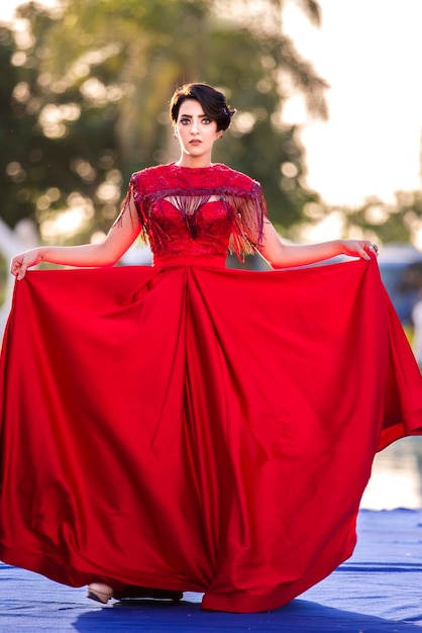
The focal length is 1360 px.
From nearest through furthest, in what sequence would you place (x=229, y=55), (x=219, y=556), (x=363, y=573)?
(x=219, y=556) < (x=363, y=573) < (x=229, y=55)

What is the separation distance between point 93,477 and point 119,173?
3500 cm

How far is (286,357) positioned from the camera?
15.5ft

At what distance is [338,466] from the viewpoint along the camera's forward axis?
4613 millimetres

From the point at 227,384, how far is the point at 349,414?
439 millimetres

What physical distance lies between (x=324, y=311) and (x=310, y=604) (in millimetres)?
1017

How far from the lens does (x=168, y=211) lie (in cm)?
481

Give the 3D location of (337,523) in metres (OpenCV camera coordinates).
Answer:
(0.43, 0.69, 4.56)

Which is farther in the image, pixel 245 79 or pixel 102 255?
pixel 245 79

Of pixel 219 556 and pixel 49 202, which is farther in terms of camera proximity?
pixel 49 202

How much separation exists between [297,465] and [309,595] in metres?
0.55

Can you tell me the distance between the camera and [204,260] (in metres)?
4.82

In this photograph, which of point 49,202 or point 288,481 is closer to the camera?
point 288,481

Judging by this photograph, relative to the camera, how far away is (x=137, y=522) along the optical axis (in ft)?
15.1

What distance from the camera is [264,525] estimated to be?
178 inches

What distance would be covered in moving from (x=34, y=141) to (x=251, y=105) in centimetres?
966

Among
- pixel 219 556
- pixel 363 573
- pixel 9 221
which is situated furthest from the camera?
pixel 9 221

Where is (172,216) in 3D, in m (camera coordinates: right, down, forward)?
(-0.14, -0.35, 4.80)

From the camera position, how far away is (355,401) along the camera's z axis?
4.70 m

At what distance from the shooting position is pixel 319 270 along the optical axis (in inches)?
192

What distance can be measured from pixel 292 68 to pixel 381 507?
1737cm

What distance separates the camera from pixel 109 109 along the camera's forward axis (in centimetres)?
3872

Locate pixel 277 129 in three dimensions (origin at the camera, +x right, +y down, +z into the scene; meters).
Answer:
(1.72, -4.86, 35.38)
